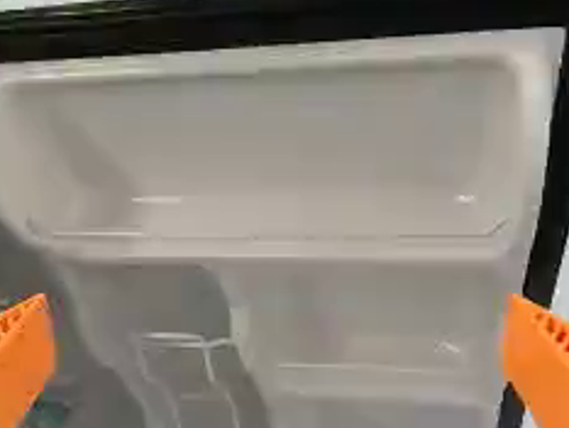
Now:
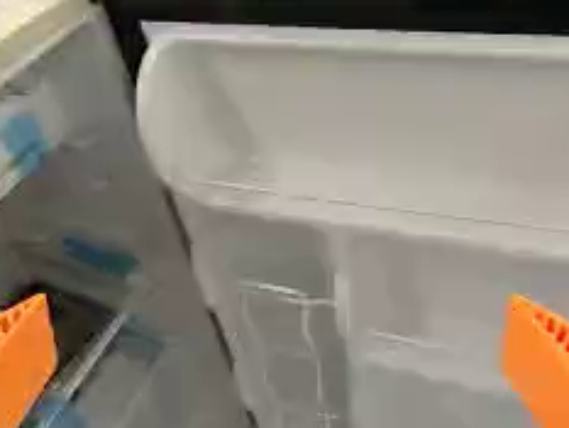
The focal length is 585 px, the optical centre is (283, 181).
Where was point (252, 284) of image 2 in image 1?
[145, 335]
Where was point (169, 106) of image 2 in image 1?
[15, 155]
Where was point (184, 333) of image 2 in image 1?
[86, 395]
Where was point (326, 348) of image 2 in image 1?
[236, 387]
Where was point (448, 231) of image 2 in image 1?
[335, 250]
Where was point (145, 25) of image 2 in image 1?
out of view
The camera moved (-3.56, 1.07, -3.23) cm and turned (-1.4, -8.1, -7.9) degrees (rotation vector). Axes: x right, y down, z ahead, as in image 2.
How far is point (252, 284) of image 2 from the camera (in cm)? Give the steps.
Match in image 1: (145, 335)
Lens distortion: small
With the camera's turn undone = (145, 335) rotated by (1.4, 8.1, 7.9) degrees = (212, 302)
Disparity in x = 212 - 252 = -40 px
Pixels from centre = 212 - 283 = -71 px
Depth = (focal length * move right - pixels from centre * move ahead) / disparity = (585 * (-3.56) - (-71) * (-3.23)) / (-40) = (-2082.6 - 229.33) / (-40) = -2311.93 / (-40) = 57.8 cm
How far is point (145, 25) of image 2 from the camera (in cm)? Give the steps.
Match in image 1: out of view, so can't triangulate
Depth: about 48.6 cm
